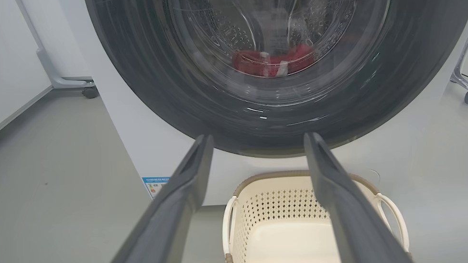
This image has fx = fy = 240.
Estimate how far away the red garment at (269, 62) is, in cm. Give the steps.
Real size ≈ 14.2 cm
Opposite edges: (234, 66), (313, 58)
Apparent size = √((313 - 234)² + (66 - 58)²) = 79 px
Depth = focal length × real size / apparent size = 240 × 14.2 / 79 = 43.1 cm
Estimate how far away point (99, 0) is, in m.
0.250
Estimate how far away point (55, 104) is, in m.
0.922
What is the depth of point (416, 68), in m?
0.312
